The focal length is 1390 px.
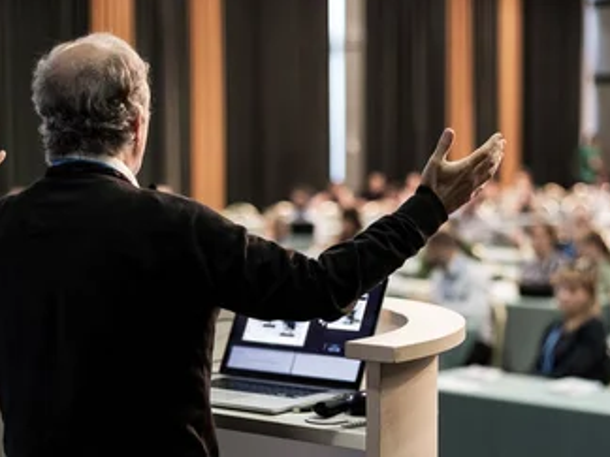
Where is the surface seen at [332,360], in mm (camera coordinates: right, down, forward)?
(46, 224, 2362)

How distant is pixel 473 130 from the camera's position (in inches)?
698

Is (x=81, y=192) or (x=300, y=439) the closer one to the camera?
(x=81, y=192)

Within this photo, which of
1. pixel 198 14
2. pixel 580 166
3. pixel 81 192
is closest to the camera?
pixel 81 192

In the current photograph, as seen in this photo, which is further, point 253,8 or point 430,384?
point 253,8

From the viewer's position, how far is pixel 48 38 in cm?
339

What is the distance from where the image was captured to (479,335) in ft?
22.0

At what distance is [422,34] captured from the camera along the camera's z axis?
13.8 meters

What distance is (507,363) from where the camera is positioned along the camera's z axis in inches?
273

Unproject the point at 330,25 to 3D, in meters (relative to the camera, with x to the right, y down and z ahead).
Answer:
(0.09, -0.73, 4.97)

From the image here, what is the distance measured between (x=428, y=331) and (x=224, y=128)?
38.1ft

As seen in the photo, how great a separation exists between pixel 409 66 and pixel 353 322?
11876mm

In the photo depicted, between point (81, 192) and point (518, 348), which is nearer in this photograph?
point (81, 192)

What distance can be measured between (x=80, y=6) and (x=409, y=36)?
10007mm

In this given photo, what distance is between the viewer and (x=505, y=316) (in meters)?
6.89

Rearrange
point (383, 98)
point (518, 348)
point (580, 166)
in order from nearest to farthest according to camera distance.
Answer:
1. point (518, 348)
2. point (383, 98)
3. point (580, 166)

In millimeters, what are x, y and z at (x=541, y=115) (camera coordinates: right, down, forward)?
(3429, -1641, 20070)

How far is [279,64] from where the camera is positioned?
8.61m

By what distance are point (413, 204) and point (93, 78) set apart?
443 millimetres

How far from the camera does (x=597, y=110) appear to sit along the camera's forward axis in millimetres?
21003

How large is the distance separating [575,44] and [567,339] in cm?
1566

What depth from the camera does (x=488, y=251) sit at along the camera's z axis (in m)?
11.1

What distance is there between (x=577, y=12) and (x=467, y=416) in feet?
54.6
